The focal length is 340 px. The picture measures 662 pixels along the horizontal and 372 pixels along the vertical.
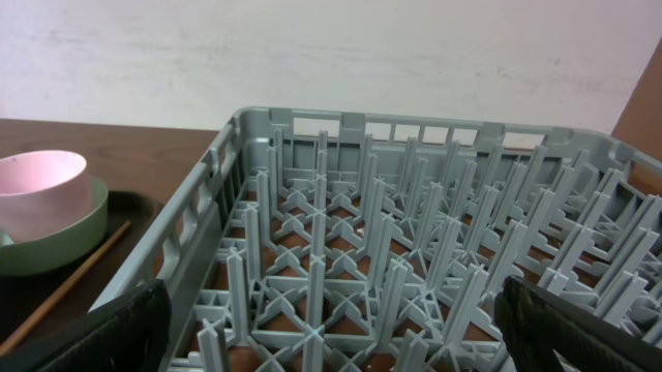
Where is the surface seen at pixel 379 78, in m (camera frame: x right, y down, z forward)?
(0.087, -0.181, 0.569)

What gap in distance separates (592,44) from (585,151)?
216 mm

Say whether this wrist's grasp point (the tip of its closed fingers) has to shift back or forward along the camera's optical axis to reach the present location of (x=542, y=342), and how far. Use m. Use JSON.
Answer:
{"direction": "back", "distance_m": 0.023}

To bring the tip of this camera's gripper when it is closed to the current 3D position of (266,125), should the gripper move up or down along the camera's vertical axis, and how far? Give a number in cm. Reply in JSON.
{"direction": "up", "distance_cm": 11.2}

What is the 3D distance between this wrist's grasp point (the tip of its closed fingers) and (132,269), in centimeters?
14.1

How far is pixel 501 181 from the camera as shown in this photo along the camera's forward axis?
18.27 inches

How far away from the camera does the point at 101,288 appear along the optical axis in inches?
11.35

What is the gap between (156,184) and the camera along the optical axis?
17.70 inches

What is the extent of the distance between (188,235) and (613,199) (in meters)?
0.490

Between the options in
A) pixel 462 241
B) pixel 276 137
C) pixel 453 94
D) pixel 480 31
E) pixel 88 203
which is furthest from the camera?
pixel 453 94

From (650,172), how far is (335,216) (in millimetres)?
378

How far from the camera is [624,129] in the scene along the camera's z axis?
0.579m

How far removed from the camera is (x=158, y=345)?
90mm

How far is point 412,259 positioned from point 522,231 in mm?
109

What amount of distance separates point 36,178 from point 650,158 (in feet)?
2.093

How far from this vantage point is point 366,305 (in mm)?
281

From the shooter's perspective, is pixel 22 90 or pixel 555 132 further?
pixel 22 90

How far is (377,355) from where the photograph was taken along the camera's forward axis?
0.250 metres

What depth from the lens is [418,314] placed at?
275mm

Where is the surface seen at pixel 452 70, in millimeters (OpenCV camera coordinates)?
(209, -191, 560)

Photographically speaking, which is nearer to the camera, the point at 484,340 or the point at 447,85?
the point at 484,340

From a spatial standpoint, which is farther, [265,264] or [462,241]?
[462,241]

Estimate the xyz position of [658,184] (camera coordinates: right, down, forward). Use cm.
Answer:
(39.5, 0.0, 39.8)

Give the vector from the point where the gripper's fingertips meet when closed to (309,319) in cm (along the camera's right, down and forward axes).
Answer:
(-1.4, 7.0, 16.5)

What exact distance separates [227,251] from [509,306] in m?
0.282

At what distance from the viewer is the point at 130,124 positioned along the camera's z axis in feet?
2.014

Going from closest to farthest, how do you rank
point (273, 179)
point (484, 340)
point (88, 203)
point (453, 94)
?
point (484, 340) → point (88, 203) → point (273, 179) → point (453, 94)
